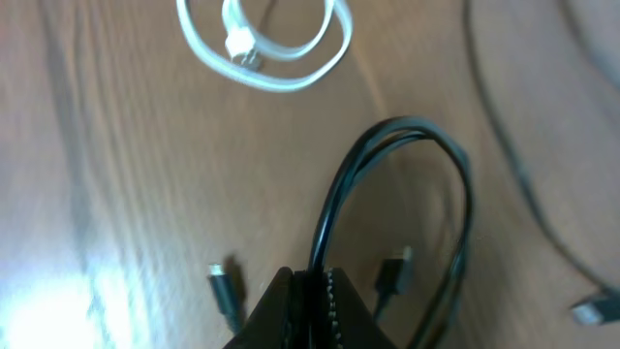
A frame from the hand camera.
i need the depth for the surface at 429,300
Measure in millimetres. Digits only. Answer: 209
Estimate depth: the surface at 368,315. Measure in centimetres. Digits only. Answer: 6.6
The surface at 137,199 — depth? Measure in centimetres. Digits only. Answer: 17.8
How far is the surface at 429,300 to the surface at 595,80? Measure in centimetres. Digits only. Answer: 28.1
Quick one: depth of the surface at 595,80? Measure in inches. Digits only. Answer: 12.0
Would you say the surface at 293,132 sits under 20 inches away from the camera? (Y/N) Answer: Y.
